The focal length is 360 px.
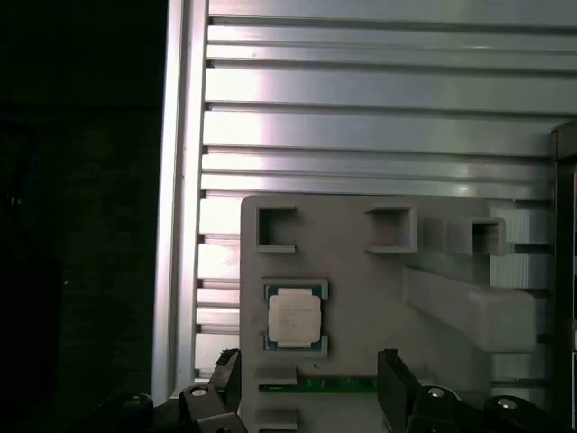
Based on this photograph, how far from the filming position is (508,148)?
12.53 inches

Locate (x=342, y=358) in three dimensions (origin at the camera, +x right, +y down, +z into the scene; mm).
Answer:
(47, 119, 308)

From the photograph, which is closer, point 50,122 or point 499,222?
point 499,222

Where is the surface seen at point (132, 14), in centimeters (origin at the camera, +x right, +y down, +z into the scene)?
(-50.5, -67.6, 115.6)

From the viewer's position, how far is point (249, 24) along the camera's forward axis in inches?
12.83

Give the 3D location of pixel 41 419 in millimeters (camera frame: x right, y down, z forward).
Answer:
(-785, 630, 1126)

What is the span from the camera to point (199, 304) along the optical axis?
1.049 ft

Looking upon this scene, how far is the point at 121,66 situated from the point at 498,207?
1213 mm

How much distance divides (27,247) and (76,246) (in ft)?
0.518

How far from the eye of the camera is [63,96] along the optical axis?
45.50 inches

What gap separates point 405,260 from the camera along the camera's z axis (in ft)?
1.018

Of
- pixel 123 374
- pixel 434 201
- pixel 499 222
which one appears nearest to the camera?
pixel 499 222

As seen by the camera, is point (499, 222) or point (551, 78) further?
point (551, 78)

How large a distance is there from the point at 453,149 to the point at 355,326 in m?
0.180

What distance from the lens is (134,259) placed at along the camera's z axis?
1137 millimetres

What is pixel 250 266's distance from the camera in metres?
0.312

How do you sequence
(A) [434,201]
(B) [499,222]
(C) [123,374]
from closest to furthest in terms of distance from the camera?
(B) [499,222] → (A) [434,201] → (C) [123,374]

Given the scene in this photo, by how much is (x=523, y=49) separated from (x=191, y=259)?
1.163 feet

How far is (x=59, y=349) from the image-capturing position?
1.135m

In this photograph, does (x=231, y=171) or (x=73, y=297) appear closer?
(x=231, y=171)

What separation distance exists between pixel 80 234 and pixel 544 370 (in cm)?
122.8

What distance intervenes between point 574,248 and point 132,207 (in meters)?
1.123

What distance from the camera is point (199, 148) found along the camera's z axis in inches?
12.67
